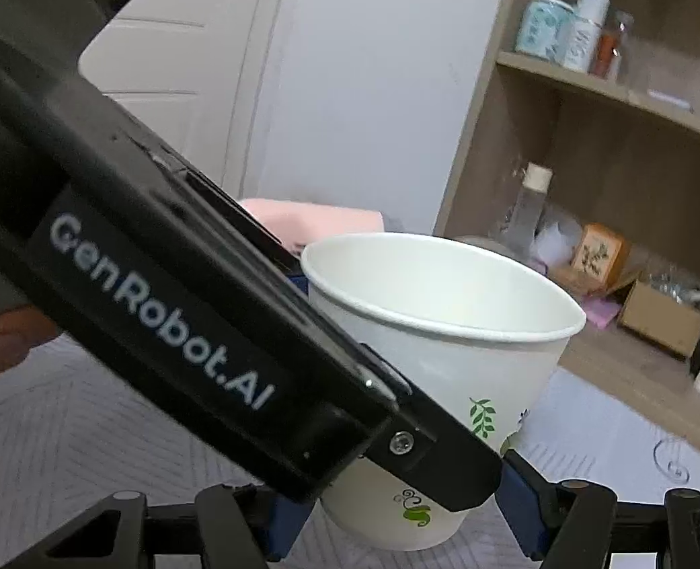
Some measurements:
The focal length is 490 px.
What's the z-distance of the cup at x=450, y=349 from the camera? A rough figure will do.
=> 92 mm
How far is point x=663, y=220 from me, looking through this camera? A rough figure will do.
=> 698 mm
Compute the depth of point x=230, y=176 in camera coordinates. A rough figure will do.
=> 1420 mm
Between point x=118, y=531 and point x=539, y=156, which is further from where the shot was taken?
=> Point x=539, y=156
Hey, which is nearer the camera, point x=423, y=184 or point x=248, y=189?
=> Point x=423, y=184
